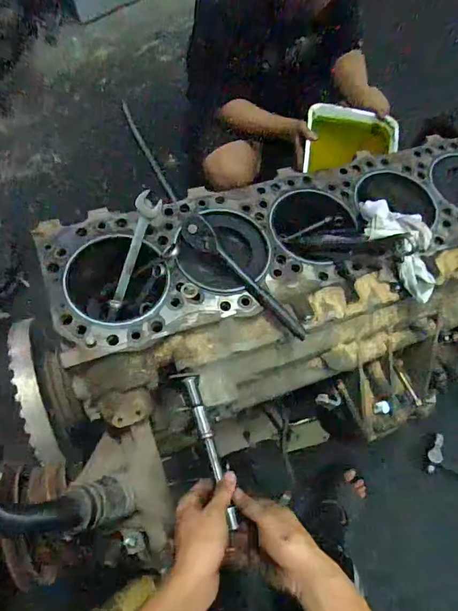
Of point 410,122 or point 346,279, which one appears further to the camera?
point 410,122

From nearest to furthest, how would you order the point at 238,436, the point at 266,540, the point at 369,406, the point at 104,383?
1. the point at 266,540
2. the point at 104,383
3. the point at 369,406
4. the point at 238,436

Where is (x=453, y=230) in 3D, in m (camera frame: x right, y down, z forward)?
(0.365, -0.121, 0.683)

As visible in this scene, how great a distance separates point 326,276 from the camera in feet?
2.045

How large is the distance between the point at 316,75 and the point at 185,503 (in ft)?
3.775

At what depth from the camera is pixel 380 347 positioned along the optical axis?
701 mm

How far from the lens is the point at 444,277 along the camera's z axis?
66.0 cm

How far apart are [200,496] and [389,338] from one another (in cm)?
40.1

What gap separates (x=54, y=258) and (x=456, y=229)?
2.038ft

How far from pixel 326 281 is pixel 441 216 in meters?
0.250

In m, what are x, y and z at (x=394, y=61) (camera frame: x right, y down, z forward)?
(0.422, -0.623, 1.075)

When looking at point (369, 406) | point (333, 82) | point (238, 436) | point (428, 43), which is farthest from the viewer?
point (333, 82)

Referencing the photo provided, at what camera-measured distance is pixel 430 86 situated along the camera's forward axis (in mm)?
1023

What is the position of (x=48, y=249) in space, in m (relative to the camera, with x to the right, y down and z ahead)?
(-0.251, -0.078, 0.583)

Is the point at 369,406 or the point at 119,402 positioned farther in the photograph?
the point at 369,406

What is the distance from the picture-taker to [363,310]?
62.7cm

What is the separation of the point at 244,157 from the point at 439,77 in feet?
1.655

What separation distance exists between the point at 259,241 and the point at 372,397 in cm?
35.1

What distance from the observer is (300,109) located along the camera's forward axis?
1222mm

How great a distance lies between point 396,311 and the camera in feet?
2.209

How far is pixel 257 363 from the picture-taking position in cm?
62.3

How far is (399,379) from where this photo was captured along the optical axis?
0.763 metres

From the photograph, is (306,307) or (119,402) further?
(306,307)
